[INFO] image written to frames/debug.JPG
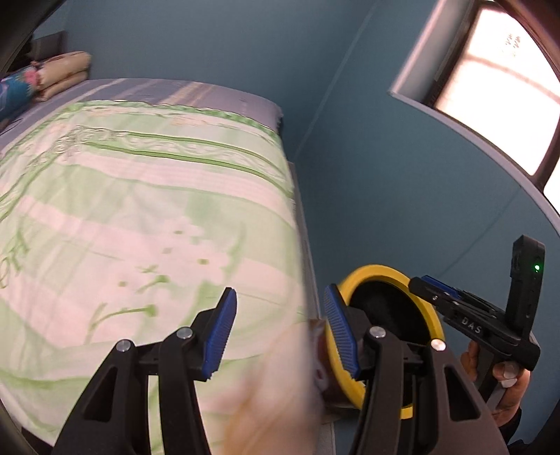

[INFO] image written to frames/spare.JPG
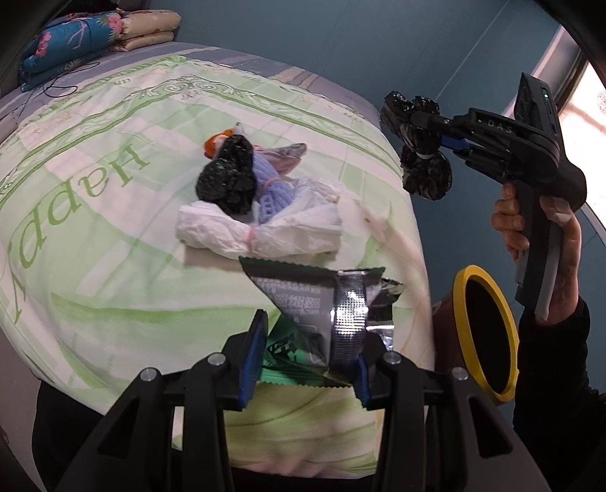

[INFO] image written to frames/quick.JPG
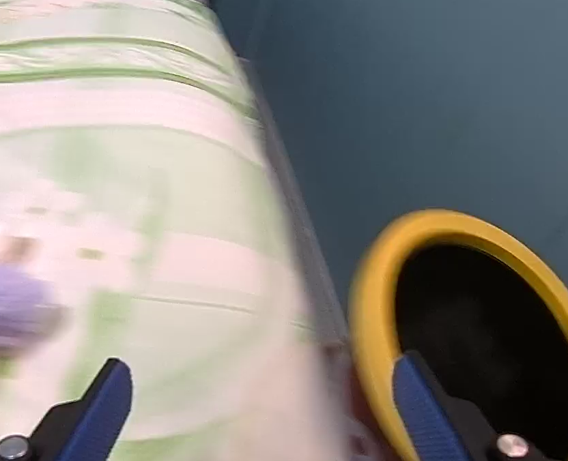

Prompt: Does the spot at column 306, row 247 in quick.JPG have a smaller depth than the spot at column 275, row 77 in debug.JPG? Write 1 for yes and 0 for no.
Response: 1

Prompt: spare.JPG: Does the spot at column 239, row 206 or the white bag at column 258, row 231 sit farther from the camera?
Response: The spot at column 239, row 206

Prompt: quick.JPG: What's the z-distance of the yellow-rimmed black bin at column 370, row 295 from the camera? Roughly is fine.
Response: Approximately 0.27 metres

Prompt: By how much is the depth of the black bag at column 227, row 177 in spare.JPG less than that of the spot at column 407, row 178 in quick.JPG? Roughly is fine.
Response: 0.54 metres

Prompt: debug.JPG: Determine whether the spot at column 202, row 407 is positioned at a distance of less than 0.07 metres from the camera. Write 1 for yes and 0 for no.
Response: 0

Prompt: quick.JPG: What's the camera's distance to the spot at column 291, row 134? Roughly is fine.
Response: Approximately 1.25 metres

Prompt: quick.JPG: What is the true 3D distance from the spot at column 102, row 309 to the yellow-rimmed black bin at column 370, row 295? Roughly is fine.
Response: Approximately 0.17 metres

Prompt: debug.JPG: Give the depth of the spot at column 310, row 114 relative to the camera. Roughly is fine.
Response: Approximately 1.45 metres

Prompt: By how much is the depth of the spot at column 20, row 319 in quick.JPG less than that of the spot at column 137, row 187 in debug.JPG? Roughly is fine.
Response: 0.14 metres

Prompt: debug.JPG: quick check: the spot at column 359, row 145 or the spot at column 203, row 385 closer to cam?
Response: The spot at column 203, row 385

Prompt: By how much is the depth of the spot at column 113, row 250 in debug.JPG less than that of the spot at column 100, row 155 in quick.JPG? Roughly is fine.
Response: 0.08 metres

